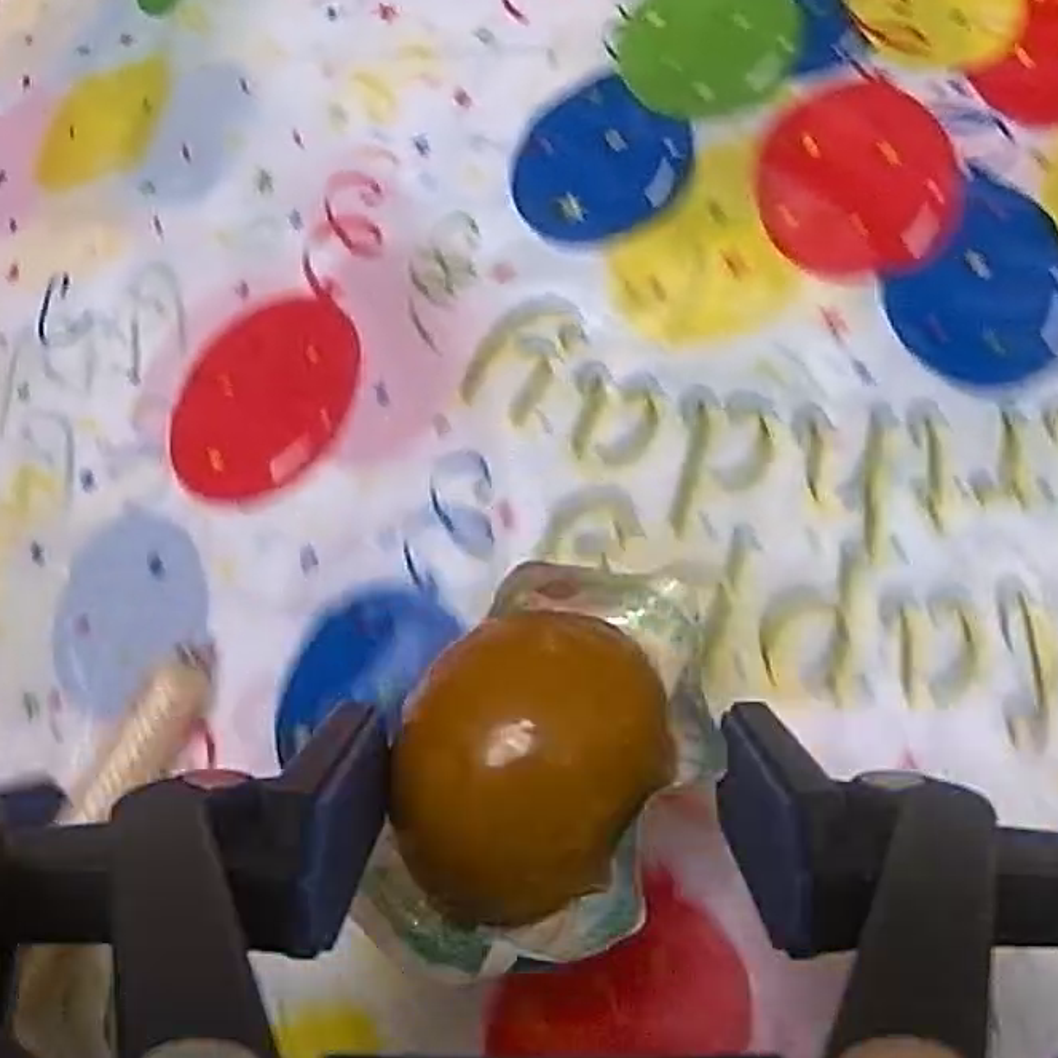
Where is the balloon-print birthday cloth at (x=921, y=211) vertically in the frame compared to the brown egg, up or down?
up
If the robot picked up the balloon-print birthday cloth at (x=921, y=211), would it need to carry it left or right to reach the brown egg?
left
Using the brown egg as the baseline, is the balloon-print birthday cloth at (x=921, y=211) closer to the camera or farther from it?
farther
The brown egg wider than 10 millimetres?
Yes.
